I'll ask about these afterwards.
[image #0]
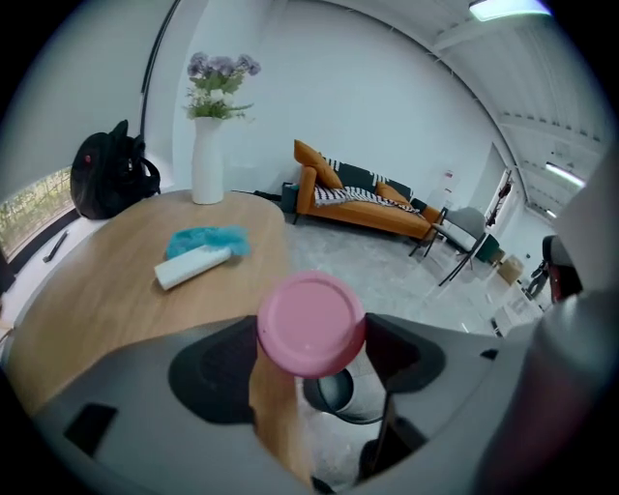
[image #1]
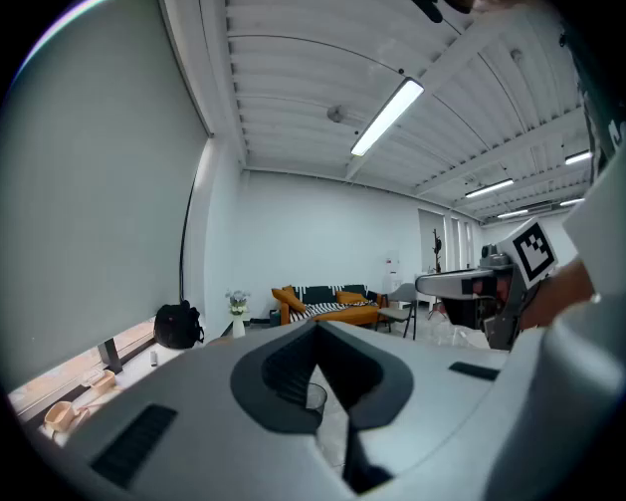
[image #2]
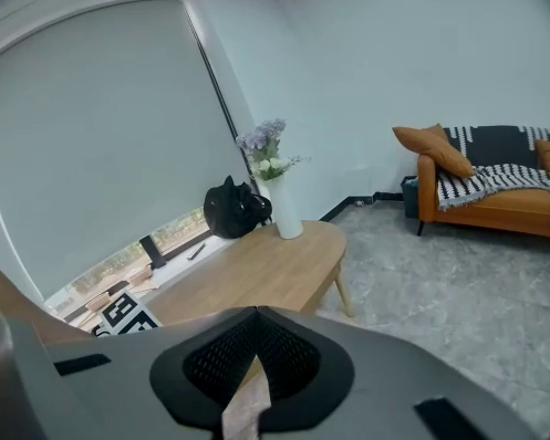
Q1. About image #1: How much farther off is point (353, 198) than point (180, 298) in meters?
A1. 1.70

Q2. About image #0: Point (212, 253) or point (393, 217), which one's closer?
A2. point (212, 253)

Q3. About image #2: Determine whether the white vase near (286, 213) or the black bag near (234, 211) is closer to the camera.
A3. white vase

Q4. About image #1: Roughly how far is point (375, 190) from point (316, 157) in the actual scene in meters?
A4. 1.53

